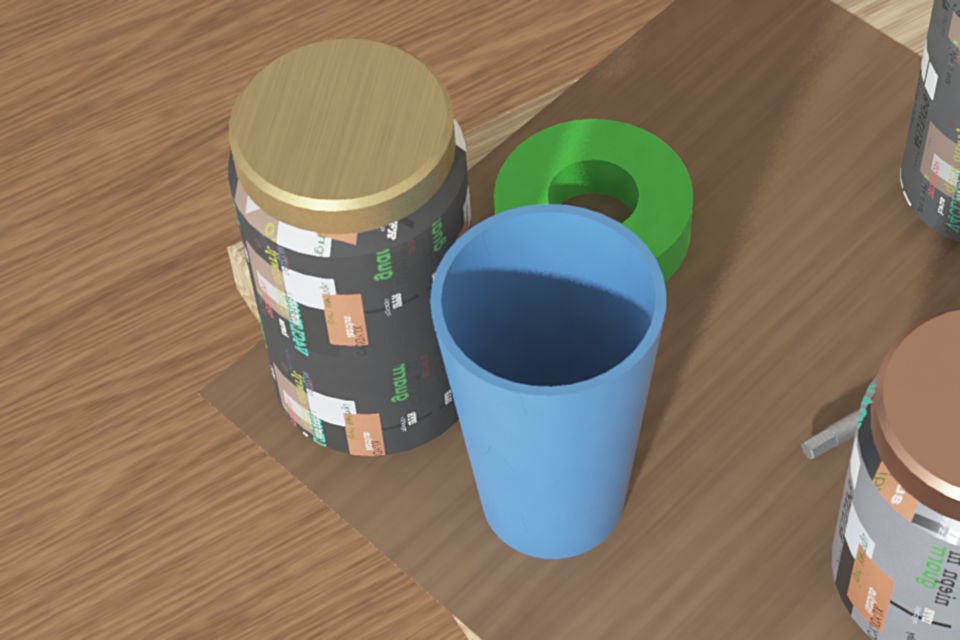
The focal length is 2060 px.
How far back from the lens is the cup at (550, 331)? Say it as you would aloud.

sixty-four centimetres

For this image, is the jar at (351, 237) less than 30 centimetres away from the camera? Return a boolean.

false

what is distance of pixel (927, 638) to the camera
Say it as you would aloud.

sixty-two centimetres

